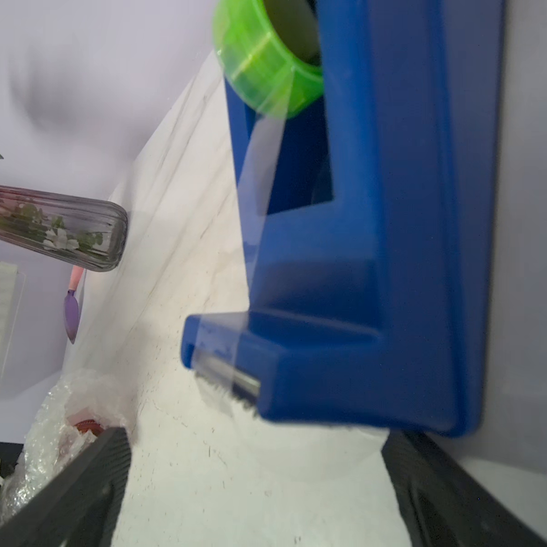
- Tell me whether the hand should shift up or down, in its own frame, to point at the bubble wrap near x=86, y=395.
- Down.
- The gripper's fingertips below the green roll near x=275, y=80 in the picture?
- Yep.
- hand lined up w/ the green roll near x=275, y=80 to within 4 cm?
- Nope.
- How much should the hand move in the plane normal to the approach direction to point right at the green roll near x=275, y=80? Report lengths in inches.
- 0.1 in right, 3.6 in up.
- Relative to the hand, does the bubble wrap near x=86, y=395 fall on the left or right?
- Left.
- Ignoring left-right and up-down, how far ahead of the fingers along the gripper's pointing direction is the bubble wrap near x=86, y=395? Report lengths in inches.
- 5.6 in.
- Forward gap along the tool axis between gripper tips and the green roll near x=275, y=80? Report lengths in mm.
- 23 mm.
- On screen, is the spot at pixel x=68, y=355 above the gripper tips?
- Yep.
